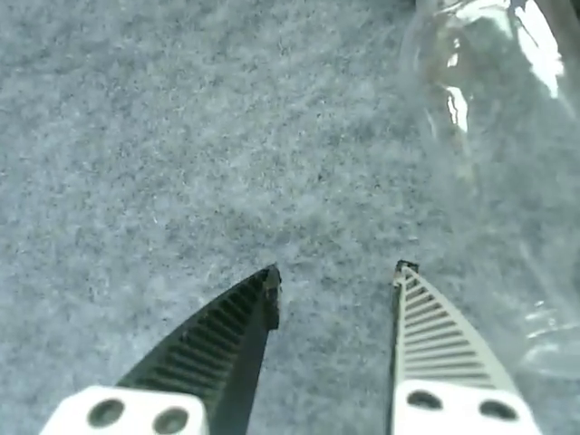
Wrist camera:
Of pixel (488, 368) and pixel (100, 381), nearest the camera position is pixel (488, 368).
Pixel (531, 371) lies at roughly 11.6cm from the camera.
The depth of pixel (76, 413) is 7.2cm.
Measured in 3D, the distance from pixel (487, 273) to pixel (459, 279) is 0.8cm.
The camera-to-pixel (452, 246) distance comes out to 12.4cm.
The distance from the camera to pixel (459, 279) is 12.2cm.
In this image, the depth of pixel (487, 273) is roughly 12.1cm.
